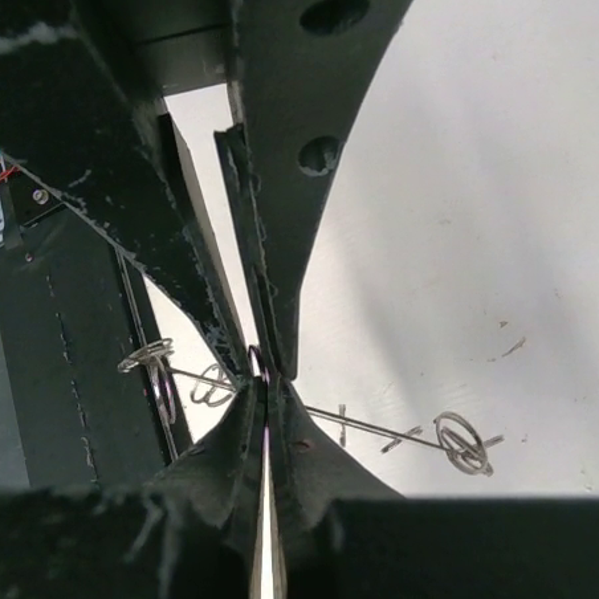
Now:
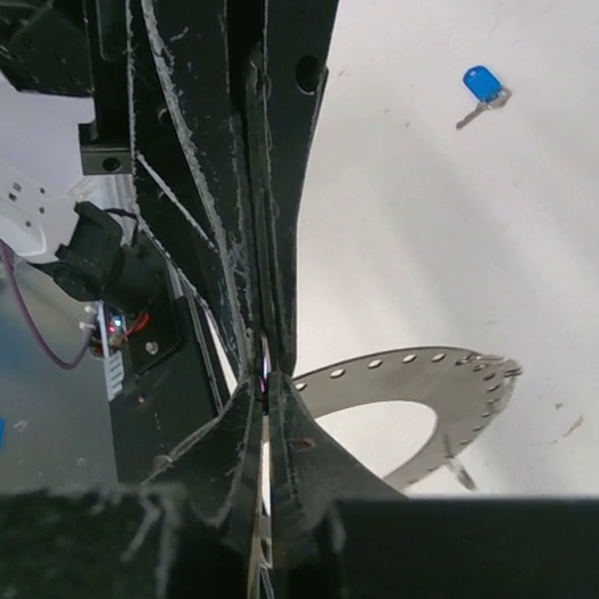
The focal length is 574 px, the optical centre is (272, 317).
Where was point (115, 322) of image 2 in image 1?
out of view
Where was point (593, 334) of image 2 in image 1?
[551, 252]
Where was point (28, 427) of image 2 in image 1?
out of view
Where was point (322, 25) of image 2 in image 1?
moved
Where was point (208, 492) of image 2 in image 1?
on the gripper
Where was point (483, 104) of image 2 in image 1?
out of view
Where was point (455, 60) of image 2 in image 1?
out of view
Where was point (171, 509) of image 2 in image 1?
on the gripper
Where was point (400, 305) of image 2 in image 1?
[347, 186]
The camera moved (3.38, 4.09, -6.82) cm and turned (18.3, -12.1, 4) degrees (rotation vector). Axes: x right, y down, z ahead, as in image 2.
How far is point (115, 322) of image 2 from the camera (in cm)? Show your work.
Same point in image 1: out of view, so can't triangulate
Estimated depth: about 67.6 cm
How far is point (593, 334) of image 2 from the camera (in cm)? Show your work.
Same point in image 1: (551, 252)
Lens distortion: small
Without the rotation = (551, 252) rotated by (-18.3, 12.1, -4) degrees = (726, 414)
Disparity in x = 726 - 593 = 133 px
Pixels from centre = 726 - 272 = 454 px
Depth = (focal length * move right - pixels from centre * move ahead) / disparity = (574 * 3.38 - 454 * (-6.82)) / 133 = (1940.12 - (-3096.28)) / 133 = 5036.4 / 133 = 37.9 cm
